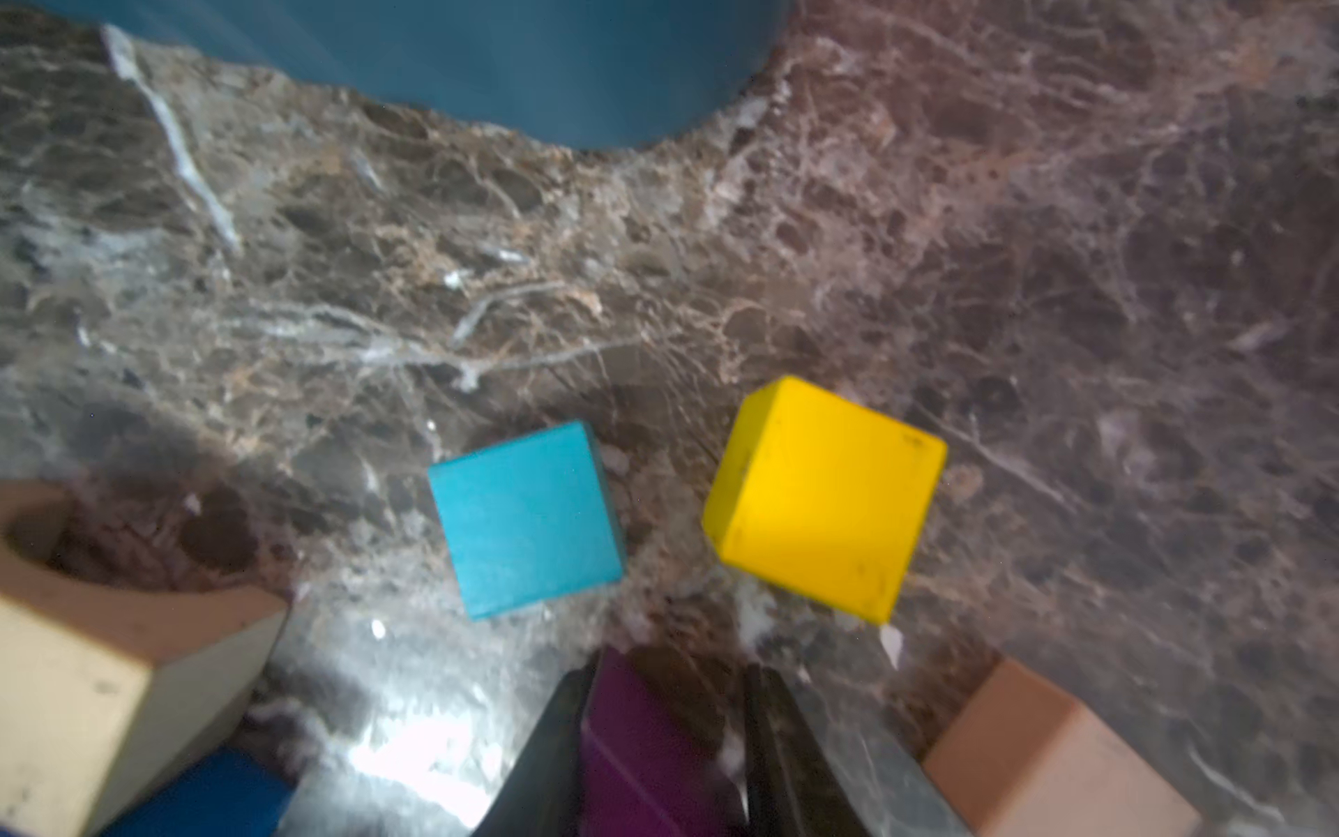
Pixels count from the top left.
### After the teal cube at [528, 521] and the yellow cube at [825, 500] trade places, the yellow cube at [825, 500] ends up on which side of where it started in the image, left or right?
Left.

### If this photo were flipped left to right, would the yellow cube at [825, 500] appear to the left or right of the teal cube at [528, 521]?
Left.

